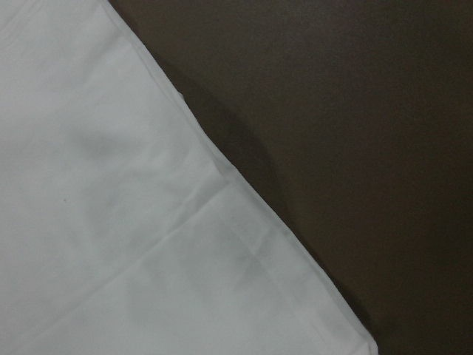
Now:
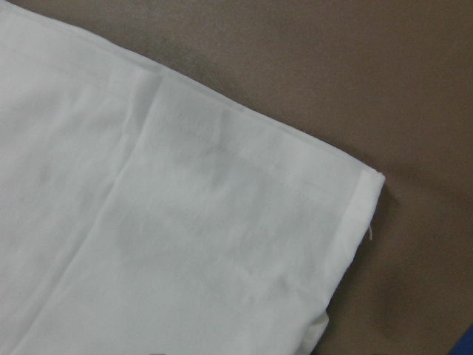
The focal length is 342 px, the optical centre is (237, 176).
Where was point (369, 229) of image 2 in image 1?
out of view
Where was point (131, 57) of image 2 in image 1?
[210, 148]
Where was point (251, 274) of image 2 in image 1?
out of view
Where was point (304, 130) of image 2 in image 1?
[331, 279]
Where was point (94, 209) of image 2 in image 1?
[142, 257]
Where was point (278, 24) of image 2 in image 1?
[346, 174]
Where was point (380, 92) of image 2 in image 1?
[411, 280]
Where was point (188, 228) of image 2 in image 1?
[208, 311]
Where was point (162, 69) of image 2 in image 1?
[232, 169]
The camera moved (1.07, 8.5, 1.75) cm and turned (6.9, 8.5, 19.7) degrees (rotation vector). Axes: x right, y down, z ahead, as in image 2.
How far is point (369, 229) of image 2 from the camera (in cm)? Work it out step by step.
Match in image 1: out of view, so can't triangulate
Depth ≈ 15.5 cm
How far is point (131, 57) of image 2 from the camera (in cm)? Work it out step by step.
Match in image 1: (210, 148)
Lens distortion: small
Corrected for the turn = (210, 148) rotated by (-6.9, -8.5, -19.7) degrees = (158, 208)
Disparity in y = 208 - 57 = 151 px
Pixels from centre = 208 - 176 = 32 px
Depth = (focal length * move down - pixels from centre * move ahead) / disparity = (342 * 8.5 - 32 * 1.75) / 151 = (2907 - 56) / 151 = 2851 / 151 = 18.9 cm
